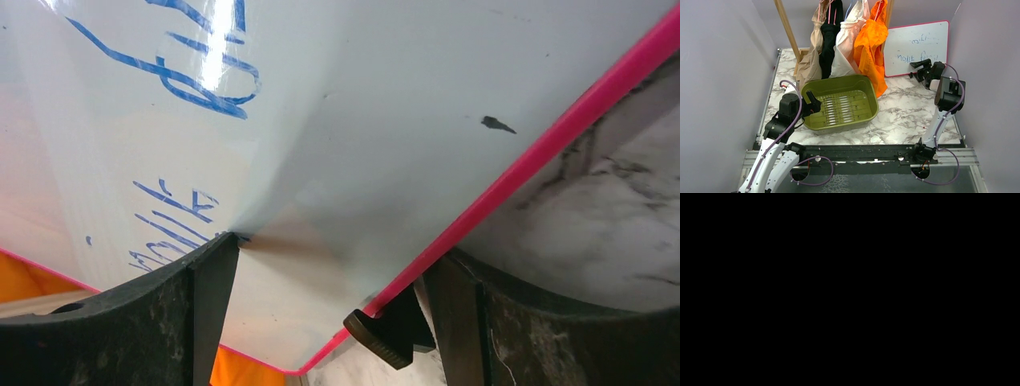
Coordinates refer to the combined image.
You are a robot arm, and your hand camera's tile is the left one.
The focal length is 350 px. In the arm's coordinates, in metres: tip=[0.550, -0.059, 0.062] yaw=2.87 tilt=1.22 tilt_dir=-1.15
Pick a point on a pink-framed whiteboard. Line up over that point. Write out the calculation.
Pink-framed whiteboard: pixel (360, 120)
Where the gripper would land: (329, 239)
Gap right in the picture ≈ 0.051 m
Gap up in the picture ≈ 0.042 m
Picture right, in the arm's axes = (cos(yaw), sin(yaw)) = (cos(2.87), sin(2.87)) = (-0.963, 0.268)
Picture up, in the arm's axes = (-sin(yaw), cos(yaw)) = (-0.268, -0.963)
Move = gap right * picture right + gap up * picture up = 0.051 * (-0.963, 0.268) + 0.042 * (-0.268, -0.963) = (-0.060, -0.027) m
Goal = tip + move = (0.550, -0.059) + (-0.060, -0.027) = (0.490, -0.086) m
Distance to move = sqrt((-0.060)^2 + (-0.027)^2) = 0.066 m
Lined up to begin with (within 0.02 m)? 0.066 >= 0.02, so no
